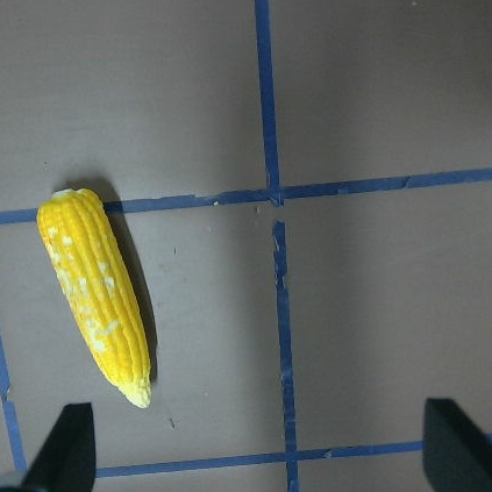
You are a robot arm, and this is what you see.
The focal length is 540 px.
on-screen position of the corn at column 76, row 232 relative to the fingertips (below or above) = above
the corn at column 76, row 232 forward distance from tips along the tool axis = 19.6 centimeters
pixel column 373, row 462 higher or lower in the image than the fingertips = lower
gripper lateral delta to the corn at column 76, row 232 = left: 10.2 centimeters
